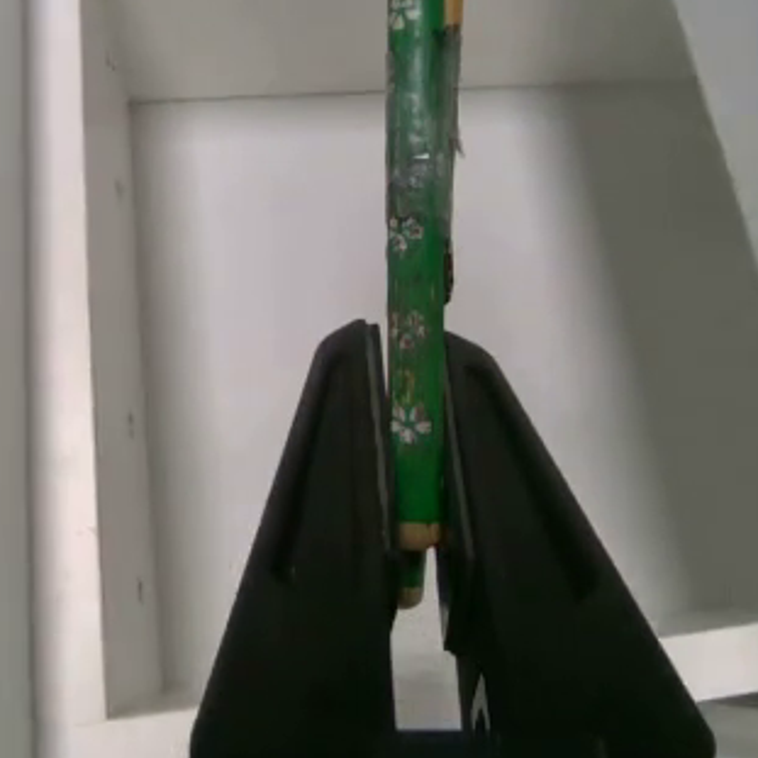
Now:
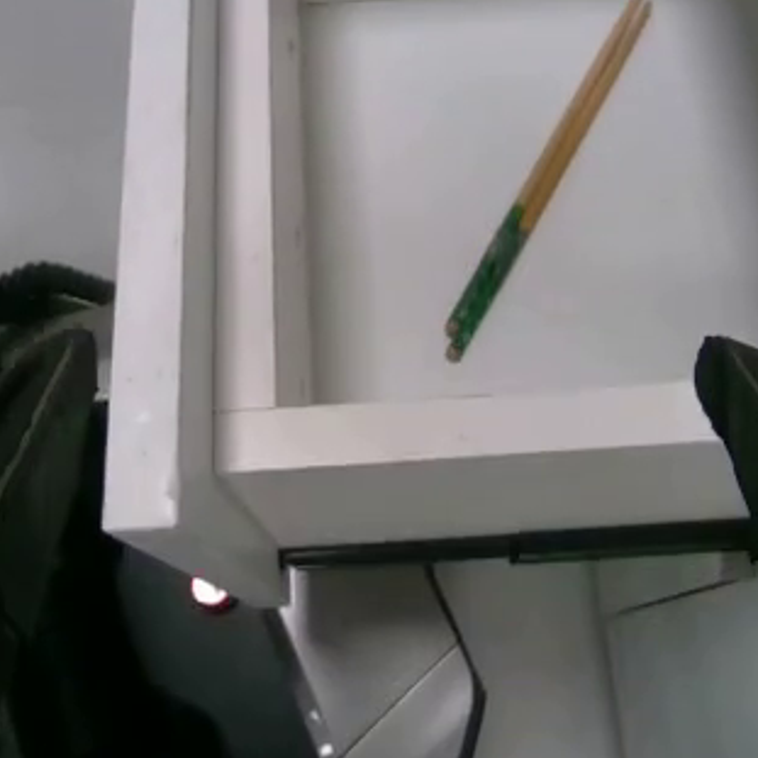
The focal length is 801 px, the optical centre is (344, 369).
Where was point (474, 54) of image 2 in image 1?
[317, 175]
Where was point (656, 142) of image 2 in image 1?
[505, 276]
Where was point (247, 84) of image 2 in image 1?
[58, 302]
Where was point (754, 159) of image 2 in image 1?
[598, 293]
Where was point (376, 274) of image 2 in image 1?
[220, 429]
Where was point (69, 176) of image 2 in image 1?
out of view
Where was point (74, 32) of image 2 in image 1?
out of view
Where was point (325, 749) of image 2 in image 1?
out of view
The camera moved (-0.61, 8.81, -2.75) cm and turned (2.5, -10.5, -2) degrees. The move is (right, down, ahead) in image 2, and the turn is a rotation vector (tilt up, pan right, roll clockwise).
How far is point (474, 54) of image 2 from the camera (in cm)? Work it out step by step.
Same point in image 1: (317, 175)
Lens distortion: small
Corrected for the turn = (317, 175) rotated by (-2.5, 10.5, 2) degrees = (470, 211)
Shift in y = 211 - 54 = 157 px
Pixels from centre = 211 - 369 = -158 px
Depth = (focal length · move down - pixels from centre · move ahead) / shift = (801 · 8.81 - (-158) · (-2.75)) / 157 = (7056.81 - 434.5) / 157 = 6622.31 / 157 = 42.2 cm
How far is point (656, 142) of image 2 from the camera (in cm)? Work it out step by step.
Same point in image 1: (505, 276)
Lens distortion: small
Corrected for the turn = (505, 276) rotated by (-2.5, 10.5, 2) degrees = (667, 316)
Shift in y = 316 - 142 = 174 px
Pixels from centre = 316 - 369 = -53 px
Depth = (focal length · move down - pixels from centre · move ahead) / shift = (801 · 8.81 - (-53) · (-2.75)) / 174 = (7056.81 - 145.75) / 174 = 6911.06 / 174 = 39.7 cm
